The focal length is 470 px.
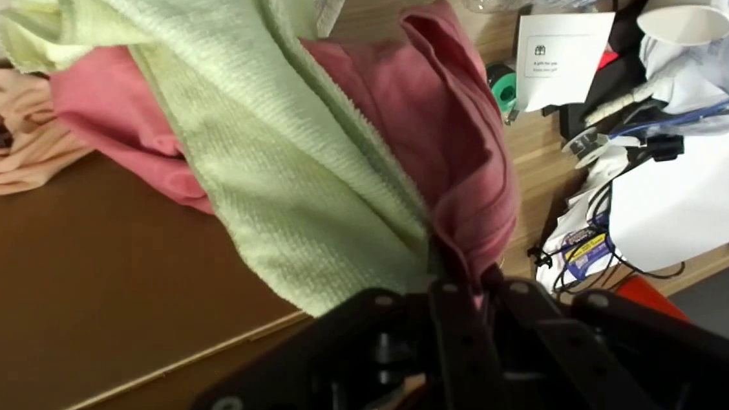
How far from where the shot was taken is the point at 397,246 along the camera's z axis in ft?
0.515

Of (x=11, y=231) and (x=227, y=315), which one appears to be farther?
(x=11, y=231)

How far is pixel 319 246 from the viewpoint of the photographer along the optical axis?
15.4 cm

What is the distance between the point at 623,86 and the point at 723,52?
0.106m

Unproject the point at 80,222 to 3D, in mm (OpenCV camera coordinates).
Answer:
(-202, 13, 340)

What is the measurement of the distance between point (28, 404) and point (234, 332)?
0.345 ft

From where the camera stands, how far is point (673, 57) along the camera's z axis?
0.591 m

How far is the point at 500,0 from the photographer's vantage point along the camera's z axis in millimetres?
441

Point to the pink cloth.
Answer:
(466, 162)

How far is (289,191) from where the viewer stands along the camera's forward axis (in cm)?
16.1

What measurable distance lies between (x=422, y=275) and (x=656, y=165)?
2.322ft

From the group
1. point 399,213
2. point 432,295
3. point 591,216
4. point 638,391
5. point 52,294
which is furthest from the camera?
point 591,216

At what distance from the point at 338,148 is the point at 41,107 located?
33.0 centimetres

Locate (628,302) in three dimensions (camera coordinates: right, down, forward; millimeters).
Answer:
(67, 25, 120)

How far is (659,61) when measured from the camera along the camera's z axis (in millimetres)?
585

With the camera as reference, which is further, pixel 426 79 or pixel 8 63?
pixel 8 63

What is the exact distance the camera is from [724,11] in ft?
1.549

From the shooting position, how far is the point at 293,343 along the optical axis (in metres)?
0.104

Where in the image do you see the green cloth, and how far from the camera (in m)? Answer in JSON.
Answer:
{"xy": [292, 181], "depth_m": 0.161}
